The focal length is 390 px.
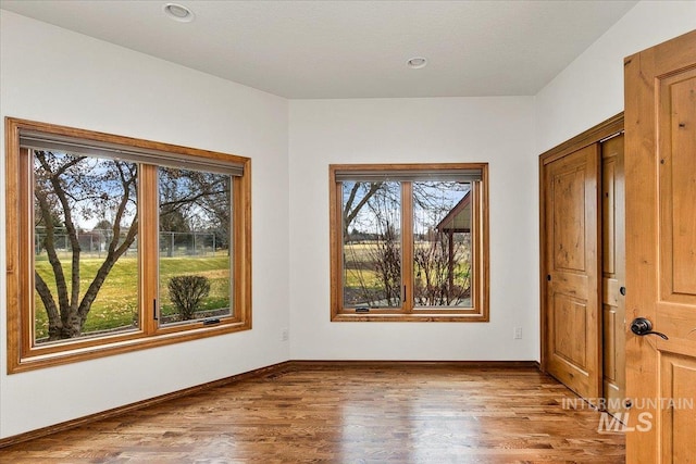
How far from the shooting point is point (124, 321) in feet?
9.97

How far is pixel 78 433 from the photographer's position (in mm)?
2580

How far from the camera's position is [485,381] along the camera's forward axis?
135 inches

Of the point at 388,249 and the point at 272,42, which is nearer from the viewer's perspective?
the point at 272,42

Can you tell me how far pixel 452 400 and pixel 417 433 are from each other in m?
0.63

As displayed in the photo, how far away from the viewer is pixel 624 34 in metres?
2.46

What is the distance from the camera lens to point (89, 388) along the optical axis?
273 cm

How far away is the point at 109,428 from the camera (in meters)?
2.64

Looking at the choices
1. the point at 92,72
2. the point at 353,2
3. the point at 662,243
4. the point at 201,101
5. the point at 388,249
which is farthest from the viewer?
the point at 388,249

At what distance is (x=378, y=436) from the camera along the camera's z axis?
97.7 inches

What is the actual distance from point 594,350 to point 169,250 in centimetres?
346

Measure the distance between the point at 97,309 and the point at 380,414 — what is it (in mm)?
2254

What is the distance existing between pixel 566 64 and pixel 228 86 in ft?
9.48

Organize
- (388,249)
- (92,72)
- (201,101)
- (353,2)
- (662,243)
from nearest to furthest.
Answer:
(662,243) → (353,2) → (92,72) → (201,101) → (388,249)

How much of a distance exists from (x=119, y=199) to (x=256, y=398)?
6.28ft

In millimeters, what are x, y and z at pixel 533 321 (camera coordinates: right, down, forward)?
(1820, 875, 3791)

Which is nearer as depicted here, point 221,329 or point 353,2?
point 353,2

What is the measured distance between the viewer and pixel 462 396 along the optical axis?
310cm

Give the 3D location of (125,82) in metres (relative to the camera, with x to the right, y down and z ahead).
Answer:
(-1.68, -1.14, 2.92)

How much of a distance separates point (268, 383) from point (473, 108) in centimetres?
328

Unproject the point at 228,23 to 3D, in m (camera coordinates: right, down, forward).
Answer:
(-0.79, -1.38, 2.55)

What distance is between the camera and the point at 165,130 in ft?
10.3

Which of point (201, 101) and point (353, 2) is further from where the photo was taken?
point (201, 101)
